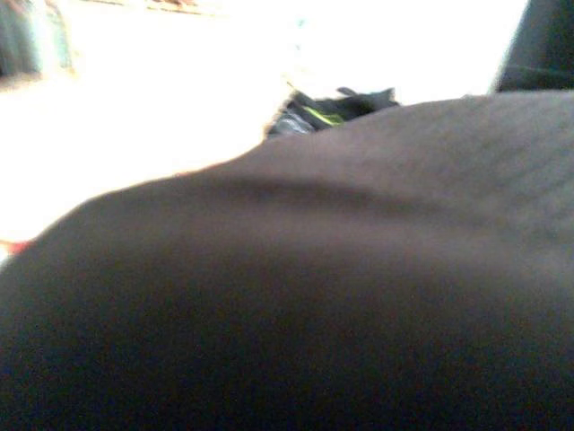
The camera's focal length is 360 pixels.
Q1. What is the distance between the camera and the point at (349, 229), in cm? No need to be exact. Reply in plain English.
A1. The point at (349, 229) has a depth from the camera of 6 centimetres.

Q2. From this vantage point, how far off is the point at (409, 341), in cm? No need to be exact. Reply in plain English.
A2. The point at (409, 341) sits 6 centimetres from the camera.

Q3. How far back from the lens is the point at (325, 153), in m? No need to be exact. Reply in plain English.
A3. The point at (325, 153) has a depth from the camera of 0.08 metres.

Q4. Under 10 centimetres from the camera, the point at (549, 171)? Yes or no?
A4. yes

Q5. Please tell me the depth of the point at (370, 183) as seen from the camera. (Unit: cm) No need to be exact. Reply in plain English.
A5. From where the picture was taken, the point at (370, 183) is about 7 centimetres away.

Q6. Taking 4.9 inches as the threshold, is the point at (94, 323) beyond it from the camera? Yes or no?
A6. no

